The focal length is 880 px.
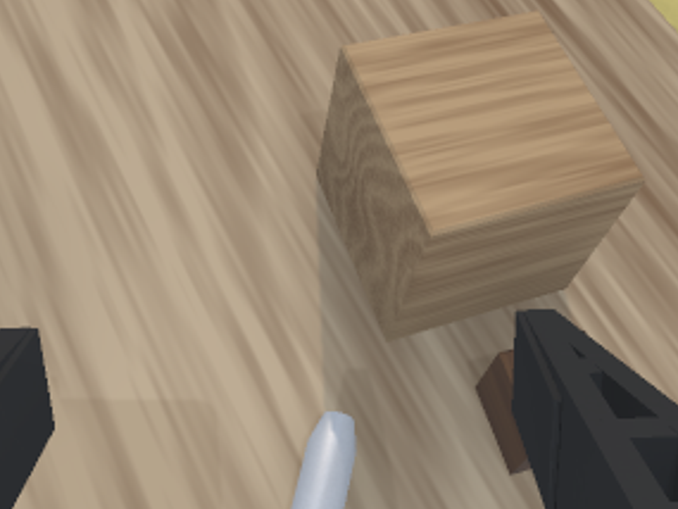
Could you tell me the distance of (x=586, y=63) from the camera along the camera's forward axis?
29.2cm

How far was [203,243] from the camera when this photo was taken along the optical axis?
9.38 inches

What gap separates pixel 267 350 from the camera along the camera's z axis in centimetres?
22.5

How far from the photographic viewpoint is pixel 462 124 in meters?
0.199

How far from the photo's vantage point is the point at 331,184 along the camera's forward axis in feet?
0.791

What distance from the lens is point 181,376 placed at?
21.9 cm

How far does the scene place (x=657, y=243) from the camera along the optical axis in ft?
0.847

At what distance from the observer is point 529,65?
212 mm
